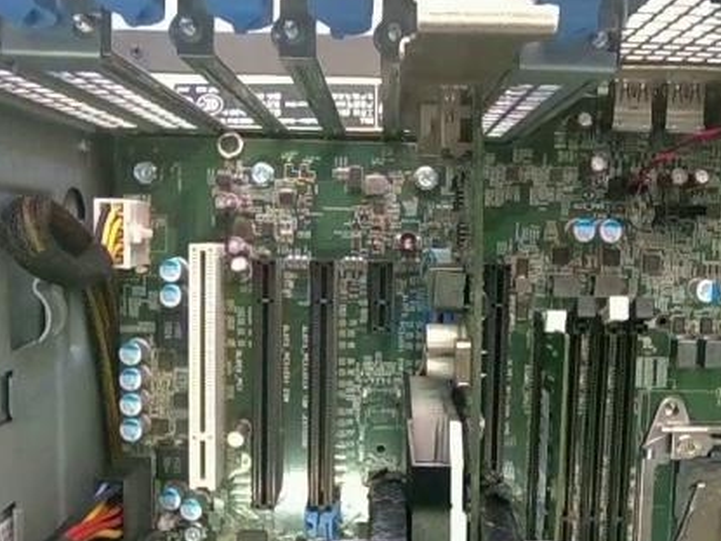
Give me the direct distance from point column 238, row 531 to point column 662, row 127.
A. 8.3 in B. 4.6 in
A
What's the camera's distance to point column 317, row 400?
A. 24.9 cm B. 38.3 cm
A
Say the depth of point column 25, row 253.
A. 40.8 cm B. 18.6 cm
B
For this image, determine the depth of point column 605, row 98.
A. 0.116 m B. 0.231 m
B
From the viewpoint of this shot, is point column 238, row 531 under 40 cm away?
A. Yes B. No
A
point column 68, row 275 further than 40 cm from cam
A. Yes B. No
B
